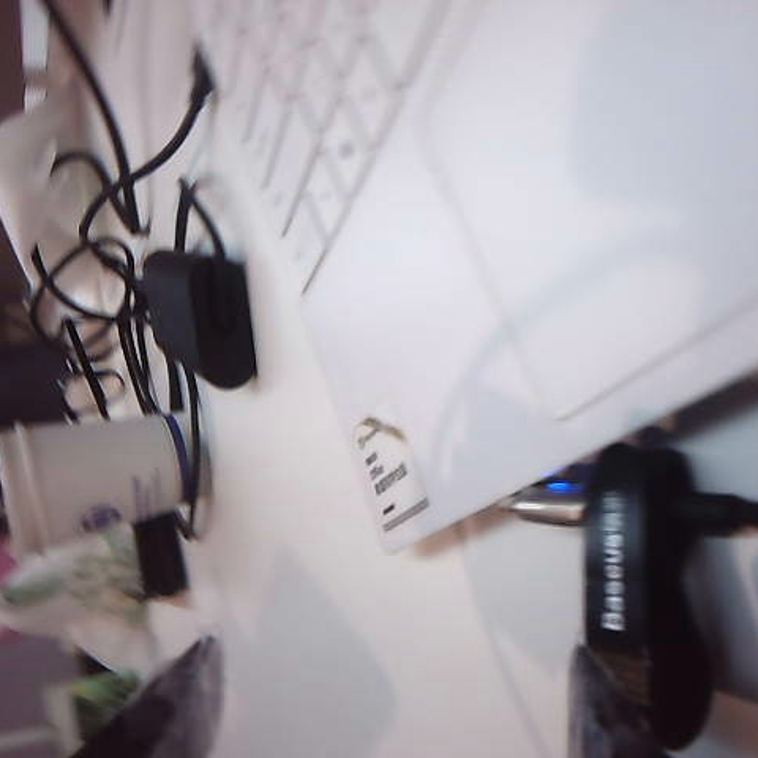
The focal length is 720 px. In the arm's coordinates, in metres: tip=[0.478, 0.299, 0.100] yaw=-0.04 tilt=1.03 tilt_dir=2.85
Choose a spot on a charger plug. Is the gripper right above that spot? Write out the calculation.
Charger plug: at (641, 600)
Spot straight below the gripper: (615, 571)
Offset right in the picture: about 0.006 m
Offset up in the picture: about -0.002 m
Picture right, in the arm's axes = (cos(yaw), sin(yaw)) = (cos(-0.04), sin(-0.04)) = (0.999, -0.040)
Picture up, in the arm's axes = (-sin(yaw), cos(yaw)) = (0.040, 0.999)
Move = offset right * picture right + offset up * picture up = 0.006 * (0.999, -0.040) + (-0.002) * (0.040, 0.999) = (0.006, -0.002) m
Target = tip + move = (0.478, 0.299) + (0.006, -0.002) = (0.484, 0.297) m
Length of the move = sqrt(0.006^2 + (-0.002)^2) = 0.006 m
Lined up (within 0.02 m)? 0.006 < 0.02, so yes
